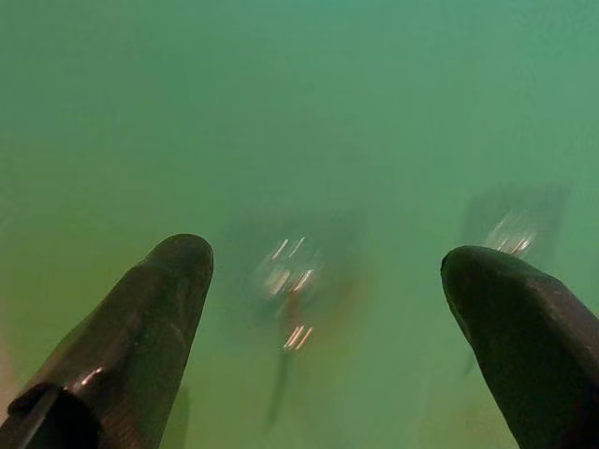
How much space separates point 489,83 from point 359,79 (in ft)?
0.175

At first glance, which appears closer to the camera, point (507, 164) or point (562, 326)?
point (562, 326)

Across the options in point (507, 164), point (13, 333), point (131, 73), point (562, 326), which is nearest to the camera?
point (562, 326)

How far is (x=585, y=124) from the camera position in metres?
0.163

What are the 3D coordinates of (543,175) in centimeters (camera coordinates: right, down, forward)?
(10.7, -2.3, 16.8)

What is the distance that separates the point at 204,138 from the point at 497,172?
0.121m

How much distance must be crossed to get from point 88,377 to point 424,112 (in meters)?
0.132

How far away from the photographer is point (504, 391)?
76 millimetres

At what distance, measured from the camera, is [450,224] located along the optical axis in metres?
0.164

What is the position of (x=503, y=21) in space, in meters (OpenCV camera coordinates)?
(0.072, -0.074, 0.135)

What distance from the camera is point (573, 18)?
0.142 meters

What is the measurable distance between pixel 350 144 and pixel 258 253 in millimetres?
53

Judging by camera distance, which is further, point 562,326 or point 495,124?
point 495,124

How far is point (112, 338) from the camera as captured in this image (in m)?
0.059

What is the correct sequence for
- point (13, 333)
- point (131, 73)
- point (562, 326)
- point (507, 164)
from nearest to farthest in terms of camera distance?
point (562, 326) < point (131, 73) < point (13, 333) < point (507, 164)

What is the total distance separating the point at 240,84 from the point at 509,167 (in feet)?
0.386

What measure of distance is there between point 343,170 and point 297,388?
105 mm

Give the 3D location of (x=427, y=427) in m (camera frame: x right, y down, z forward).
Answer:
(0.069, 0.113, 0.211)

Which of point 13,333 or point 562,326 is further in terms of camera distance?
point 13,333

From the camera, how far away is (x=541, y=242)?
184 mm

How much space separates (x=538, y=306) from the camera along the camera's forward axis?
0.068 metres

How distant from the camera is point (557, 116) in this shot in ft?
0.518

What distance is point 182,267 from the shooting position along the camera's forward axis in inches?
3.11
